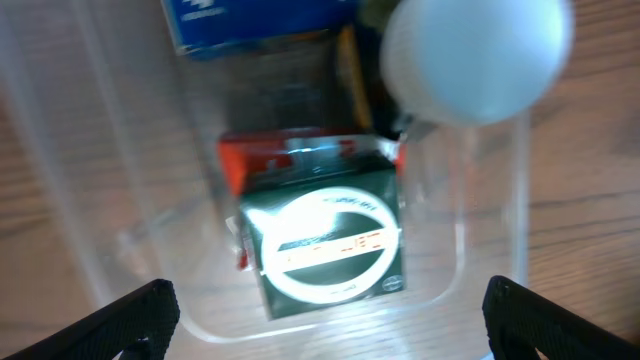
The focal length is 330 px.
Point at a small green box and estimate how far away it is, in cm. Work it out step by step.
Position in the image: (321, 223)
Edge pixels: (254, 258), (399, 225)
Size in the image = sqrt((399 - 254)^2 + (258 - 225)^2) = 149 px
Physical size ≈ 6.5 cm
Depth = focal length * physical size / size in the image = 330 * 6.5 / 149 = 14.4 cm
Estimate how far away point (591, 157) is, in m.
0.206
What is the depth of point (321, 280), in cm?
14.7
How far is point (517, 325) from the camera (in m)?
0.071
